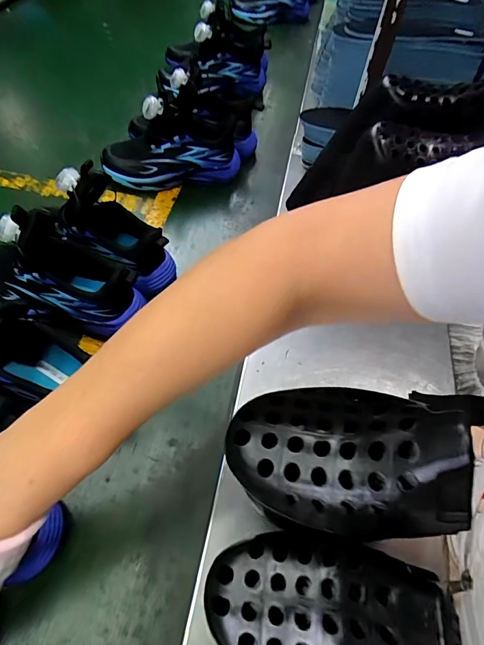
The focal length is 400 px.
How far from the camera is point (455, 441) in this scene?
18.4cm

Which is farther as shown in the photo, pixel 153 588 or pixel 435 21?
pixel 435 21

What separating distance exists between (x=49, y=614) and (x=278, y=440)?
0.281 m

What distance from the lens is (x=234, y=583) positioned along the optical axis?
0.234 m

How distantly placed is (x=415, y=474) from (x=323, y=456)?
0.044 metres

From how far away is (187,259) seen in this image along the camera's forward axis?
0.558 meters

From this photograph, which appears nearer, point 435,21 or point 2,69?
point 435,21

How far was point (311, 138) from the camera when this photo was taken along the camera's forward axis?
2.029ft

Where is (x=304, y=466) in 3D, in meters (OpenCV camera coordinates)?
(0.032, 0.073, 0.211)

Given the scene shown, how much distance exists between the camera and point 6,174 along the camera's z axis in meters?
0.615

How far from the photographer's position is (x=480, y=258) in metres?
0.166

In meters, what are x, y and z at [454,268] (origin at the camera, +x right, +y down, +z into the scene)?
(0.091, -0.023, 0.172)

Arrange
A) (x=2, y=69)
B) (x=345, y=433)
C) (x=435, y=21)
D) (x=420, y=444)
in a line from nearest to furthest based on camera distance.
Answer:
1. (x=420, y=444)
2. (x=345, y=433)
3. (x=435, y=21)
4. (x=2, y=69)

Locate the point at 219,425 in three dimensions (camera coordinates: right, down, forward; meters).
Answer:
(-0.023, 0.105, 0.423)

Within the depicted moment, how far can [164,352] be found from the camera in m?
0.221

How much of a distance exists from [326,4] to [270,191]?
507 mm

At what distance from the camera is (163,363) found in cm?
22.3

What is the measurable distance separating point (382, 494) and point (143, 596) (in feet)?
0.858

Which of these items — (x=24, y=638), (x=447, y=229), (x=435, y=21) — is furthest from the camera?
(x=435, y=21)

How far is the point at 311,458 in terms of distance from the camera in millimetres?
212

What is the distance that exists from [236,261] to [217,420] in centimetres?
24.0

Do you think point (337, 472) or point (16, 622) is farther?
point (16, 622)

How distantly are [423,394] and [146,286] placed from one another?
1.112 feet
